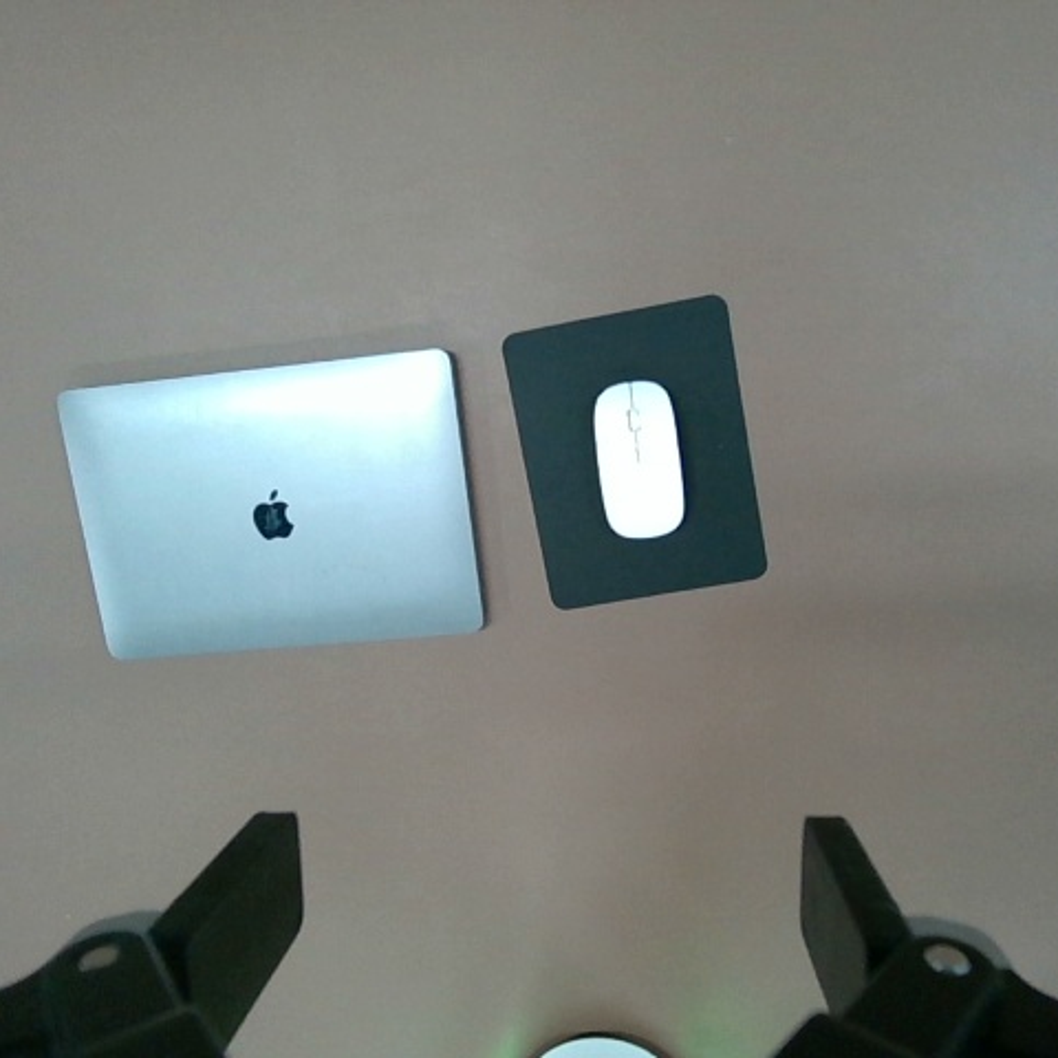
[request] To move the view from the silver laptop over to the white mouse, should the frame pan right or left?
[reply] right
[request] If this photo were printed on clear film and viewed from the back, would the silver laptop be on the right or left of the white mouse?
[reply] right
[request] Is the statement that the silver laptop outsizes the white mouse in real life untrue?
[reply] no
